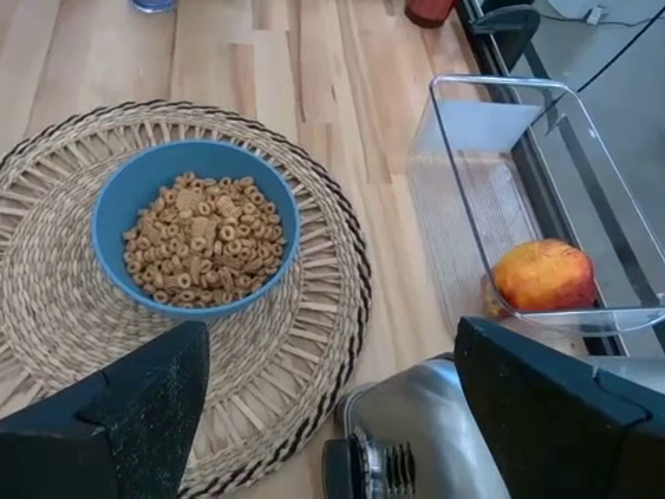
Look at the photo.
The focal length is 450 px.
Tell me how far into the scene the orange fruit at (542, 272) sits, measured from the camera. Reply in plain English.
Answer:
About 36.1 centimetres from the camera.
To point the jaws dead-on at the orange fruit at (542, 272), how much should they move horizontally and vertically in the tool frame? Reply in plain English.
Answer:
Shift 18.7 centimetres right and 8.5 centimetres down.
